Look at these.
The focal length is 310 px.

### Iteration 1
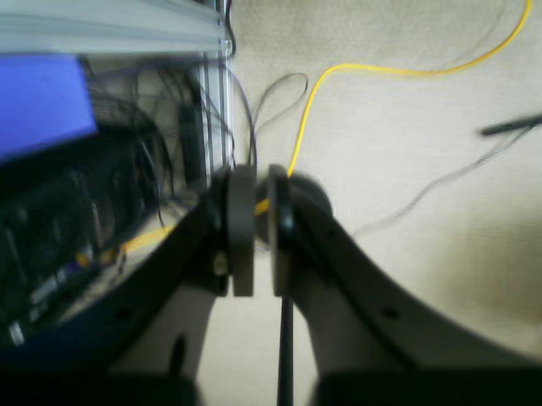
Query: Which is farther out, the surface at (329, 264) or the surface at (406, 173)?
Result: The surface at (406, 173).
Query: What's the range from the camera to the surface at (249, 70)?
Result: 649 mm.

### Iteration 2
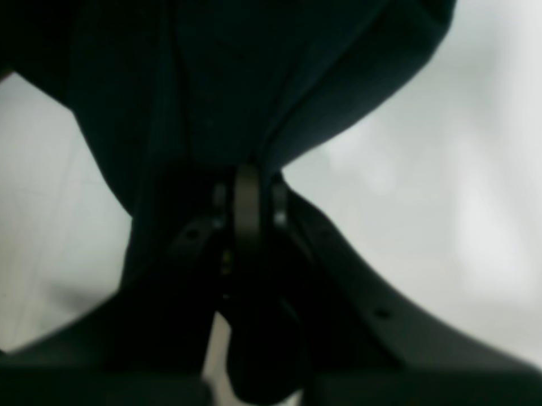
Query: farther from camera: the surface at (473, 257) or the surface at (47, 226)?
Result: The surface at (47, 226).
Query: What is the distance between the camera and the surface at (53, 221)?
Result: 212 mm.

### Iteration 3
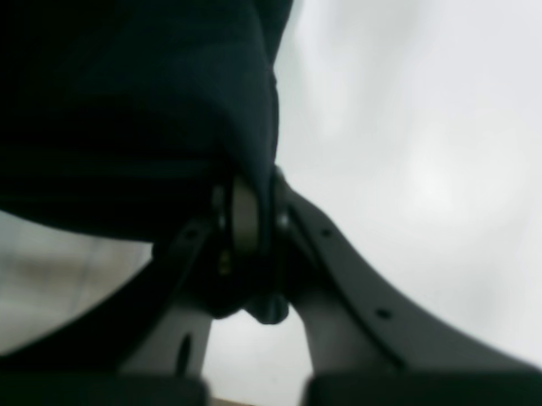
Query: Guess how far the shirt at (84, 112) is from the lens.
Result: 143 mm.
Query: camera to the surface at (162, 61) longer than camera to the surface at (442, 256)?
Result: No.
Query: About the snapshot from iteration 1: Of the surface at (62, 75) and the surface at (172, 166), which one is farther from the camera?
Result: The surface at (172, 166).
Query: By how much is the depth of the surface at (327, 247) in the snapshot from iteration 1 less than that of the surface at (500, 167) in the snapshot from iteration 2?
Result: 74 mm.
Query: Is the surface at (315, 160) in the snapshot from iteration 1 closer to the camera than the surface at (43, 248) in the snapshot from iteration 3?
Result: No.
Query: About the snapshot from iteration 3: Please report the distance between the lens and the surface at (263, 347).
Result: 177 mm.
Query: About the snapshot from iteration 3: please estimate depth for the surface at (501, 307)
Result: 169 mm.
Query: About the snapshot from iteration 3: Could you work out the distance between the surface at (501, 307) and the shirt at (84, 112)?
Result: 235 mm.
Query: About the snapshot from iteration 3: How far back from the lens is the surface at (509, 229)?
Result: 165 mm.
